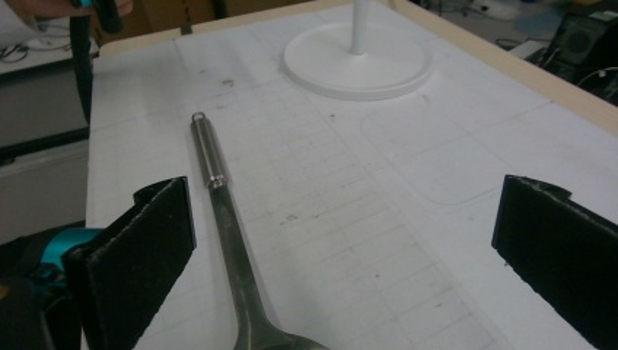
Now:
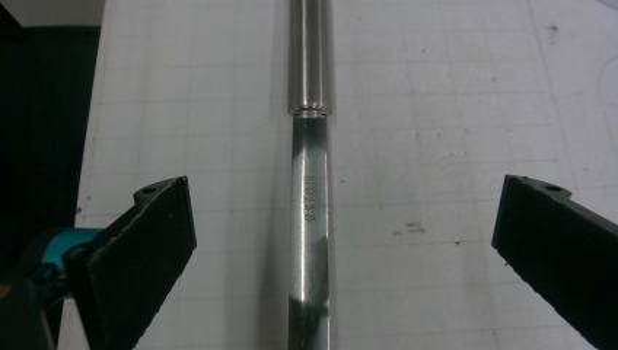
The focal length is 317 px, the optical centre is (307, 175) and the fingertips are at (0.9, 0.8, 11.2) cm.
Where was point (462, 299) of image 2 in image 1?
[328, 240]
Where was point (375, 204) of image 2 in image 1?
[266, 214]
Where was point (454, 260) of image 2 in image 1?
[317, 224]
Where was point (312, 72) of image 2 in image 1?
[211, 160]
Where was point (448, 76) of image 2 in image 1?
[287, 149]
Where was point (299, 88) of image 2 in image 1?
[207, 171]
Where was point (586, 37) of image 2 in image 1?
[348, 114]
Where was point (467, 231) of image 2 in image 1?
[319, 209]
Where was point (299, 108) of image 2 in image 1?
[210, 182]
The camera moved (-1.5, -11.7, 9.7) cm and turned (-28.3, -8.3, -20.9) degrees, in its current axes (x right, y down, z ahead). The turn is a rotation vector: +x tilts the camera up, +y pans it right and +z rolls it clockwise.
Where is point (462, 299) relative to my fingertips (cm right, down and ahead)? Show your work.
Same point in image 1: (328, 240)
Lens distortion: small
Corrected for the turn = (328, 240) rotated by (28.3, 8.3, 20.9) degrees = (379, 95)
Parallax in y = 95 - 299 = -204 px
Pixels from centre = 95 - 175 = -80 px
Depth = (focal length · move down - pixels from centre · move ahead) / parallax = (317 · (-11.7) - (-80) · 9.7) / (-204) = (-3708.9 - (-776)) / (-204) = -2932.9 / (-204) = 14.4 cm
Right of the camera = (x - centre x) · depth / focal length = (462 - 307) · 14.4 / 317 = 7.0 cm
Down from the camera = (y - centre y) · depth / focal length = (299 - 175) · 14.4 / 317 = 5.6 cm
Offset = (right, down, depth) - fingertips = (7.0, 5.6, 14.4) - (0.9, 0.8, 11.2) = (6.1, 4.8, 3.2) cm
Between the fingers? no
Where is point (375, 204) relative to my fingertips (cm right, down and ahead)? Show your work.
Same point in image 1: (266, 214)
Lens distortion: small
Corrected for the turn = (266, 214) rotated by (28.3, 8.3, 20.9) degrees = (329, 45)
Parallax in y = 45 - 204 = -159 px
Pixels from centre = 45 - 175 = -130 px
Depth = (focal length · move down - pixels from centre · move ahead) / parallax = (317 · (-11.7) - (-130) · 9.7) / (-159) = (-3708.9 - (-1261)) / (-159) = -2447.9 / (-159) = 15.4 cm
Right of the camera = (x - centre x) · depth / focal length = (375 - 307) · 15.4 / 317 = 3.3 cm
Down from the camera = (y - centre y) · depth / focal length = (204 - 175) · 15.4 / 317 = 1.4 cm
Offset = (right, down, depth) - fingertips = (3.3, 1.4, 15.4) - (0.9, 0.8, 11.2) = (2.4, 0.6, 4.2) cm
Between the fingers? no
